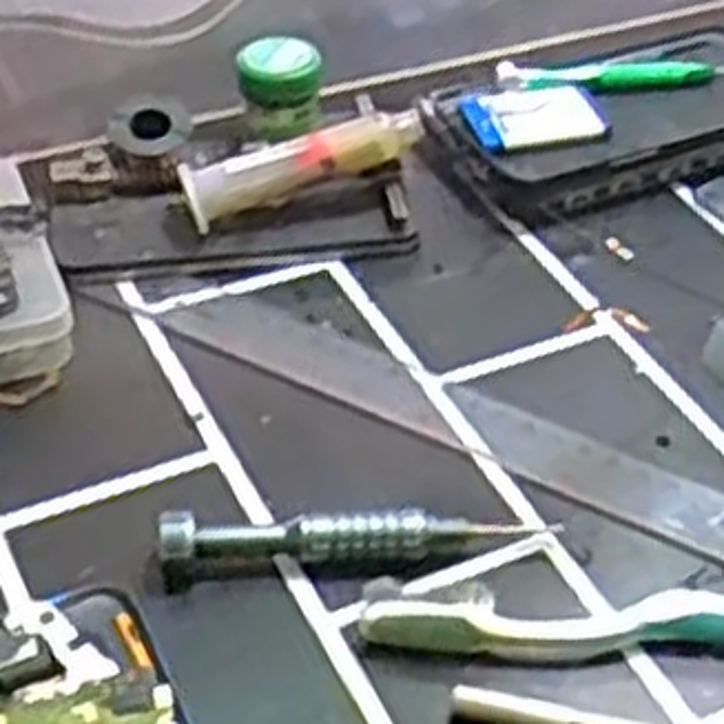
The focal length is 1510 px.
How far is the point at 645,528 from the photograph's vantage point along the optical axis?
44.0cm

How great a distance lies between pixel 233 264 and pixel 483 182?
99 millimetres

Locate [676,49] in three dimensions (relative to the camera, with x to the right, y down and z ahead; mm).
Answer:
(131, -130, 619)

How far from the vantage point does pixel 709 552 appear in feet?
1.42

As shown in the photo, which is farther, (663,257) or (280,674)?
(663,257)

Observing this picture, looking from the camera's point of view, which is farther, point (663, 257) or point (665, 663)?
point (663, 257)

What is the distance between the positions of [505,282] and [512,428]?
0.08 metres

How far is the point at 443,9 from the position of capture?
0.64 metres

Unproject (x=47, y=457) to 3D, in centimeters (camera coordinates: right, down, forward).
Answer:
(-9.4, 2.8, 46.7)

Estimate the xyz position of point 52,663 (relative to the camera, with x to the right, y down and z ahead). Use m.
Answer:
(-0.079, 0.077, 0.399)

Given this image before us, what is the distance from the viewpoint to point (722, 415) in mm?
475

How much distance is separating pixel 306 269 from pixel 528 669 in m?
0.18

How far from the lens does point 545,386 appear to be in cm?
48.4

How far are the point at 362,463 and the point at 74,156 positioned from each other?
0.567 feet

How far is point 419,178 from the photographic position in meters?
0.57

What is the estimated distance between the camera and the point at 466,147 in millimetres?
565

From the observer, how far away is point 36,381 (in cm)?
49.3

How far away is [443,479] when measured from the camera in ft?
1.49

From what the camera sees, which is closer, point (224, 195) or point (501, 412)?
point (501, 412)

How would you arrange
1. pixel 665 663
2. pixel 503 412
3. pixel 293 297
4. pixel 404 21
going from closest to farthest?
pixel 665 663
pixel 503 412
pixel 293 297
pixel 404 21

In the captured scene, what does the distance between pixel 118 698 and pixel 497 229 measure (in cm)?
23.9

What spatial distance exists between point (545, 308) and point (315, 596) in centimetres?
15.1

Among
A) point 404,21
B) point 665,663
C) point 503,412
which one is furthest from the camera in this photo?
point 404,21
